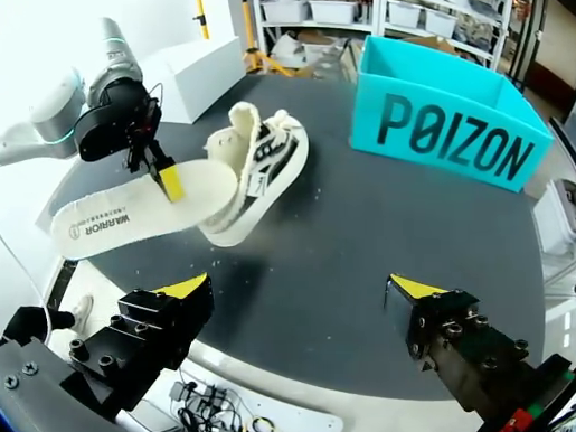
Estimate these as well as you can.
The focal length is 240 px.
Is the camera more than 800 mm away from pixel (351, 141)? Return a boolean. false
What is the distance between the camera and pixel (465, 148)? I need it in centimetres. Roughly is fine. 31 cm.
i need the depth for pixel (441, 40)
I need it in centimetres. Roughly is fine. That's 113 cm.
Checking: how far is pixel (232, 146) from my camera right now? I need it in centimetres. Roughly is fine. Roughly 34 cm.
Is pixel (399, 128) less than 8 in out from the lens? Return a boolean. false
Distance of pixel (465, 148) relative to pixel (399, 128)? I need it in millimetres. 130 mm
